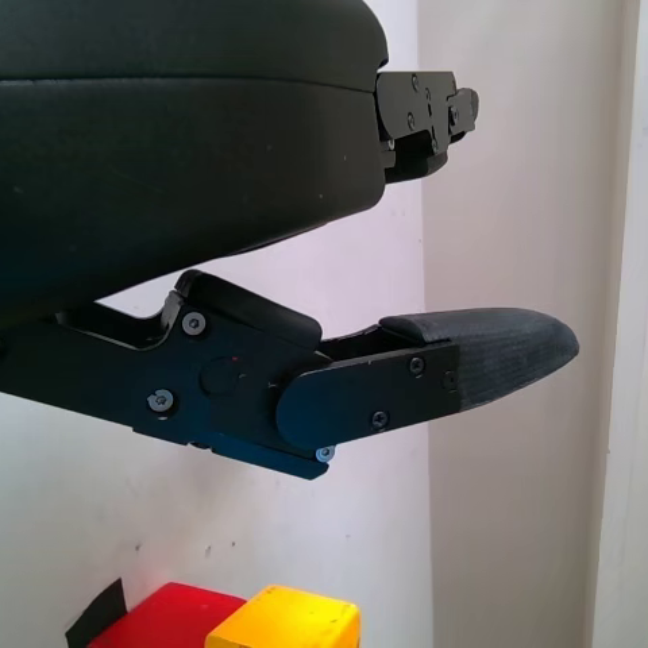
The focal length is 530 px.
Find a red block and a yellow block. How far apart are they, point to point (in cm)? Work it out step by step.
Red block: pixel (180, 614), depth ~ 21.4 cm
Yellow block: pixel (284, 617), depth ~ 20.6 cm
Difference across the image ~ 4.3 cm
Depth difference = 21.4 - 20.6 = 0.8 cm
Distance = sqrt(difference across the image**2 + depth difference**2) = sqrt(4.3**2 + 0.8**2) = 4.4 cm
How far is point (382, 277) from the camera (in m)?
0.47
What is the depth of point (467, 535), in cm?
67.2
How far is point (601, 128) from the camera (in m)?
0.51
